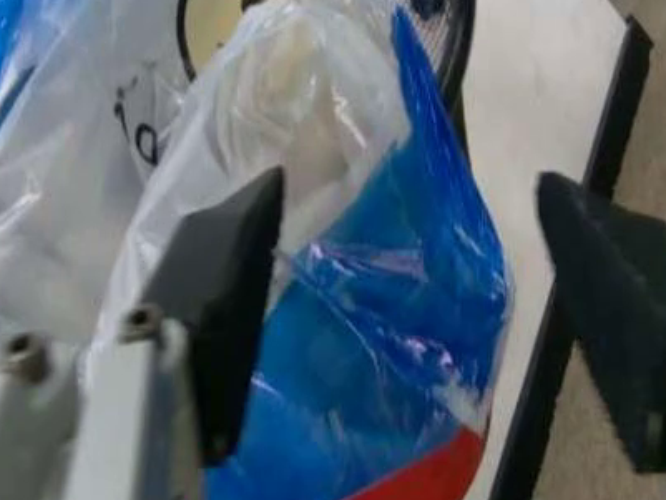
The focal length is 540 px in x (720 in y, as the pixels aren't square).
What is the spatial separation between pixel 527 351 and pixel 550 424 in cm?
6.7

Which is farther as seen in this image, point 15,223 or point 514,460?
point 514,460

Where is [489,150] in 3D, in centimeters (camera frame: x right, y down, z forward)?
(18.6, -8.8, 62.3)

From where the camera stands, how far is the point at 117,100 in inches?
10.13

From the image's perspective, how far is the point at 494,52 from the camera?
0.640 m

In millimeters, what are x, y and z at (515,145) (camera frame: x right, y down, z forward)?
(224, -96, 640)

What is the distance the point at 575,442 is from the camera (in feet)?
1.878

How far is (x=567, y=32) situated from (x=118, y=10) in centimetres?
61.7

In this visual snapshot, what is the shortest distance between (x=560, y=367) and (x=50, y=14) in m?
0.580

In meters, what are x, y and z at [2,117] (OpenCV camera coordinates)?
(-0.143, -0.044, 0.239)

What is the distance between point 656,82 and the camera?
713 mm

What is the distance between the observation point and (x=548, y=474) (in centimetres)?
58.3

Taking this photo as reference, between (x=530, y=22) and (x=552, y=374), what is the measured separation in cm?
33.4

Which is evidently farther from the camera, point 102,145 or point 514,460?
point 514,460

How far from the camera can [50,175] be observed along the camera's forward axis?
0.234 m

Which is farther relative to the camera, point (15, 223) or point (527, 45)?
point (527, 45)

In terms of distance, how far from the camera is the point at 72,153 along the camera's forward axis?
0.241 meters

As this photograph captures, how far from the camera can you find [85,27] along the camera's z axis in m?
0.255

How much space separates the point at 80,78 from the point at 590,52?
0.674 m

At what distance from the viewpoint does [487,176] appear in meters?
0.616

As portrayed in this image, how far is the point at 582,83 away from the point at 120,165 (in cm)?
63.8
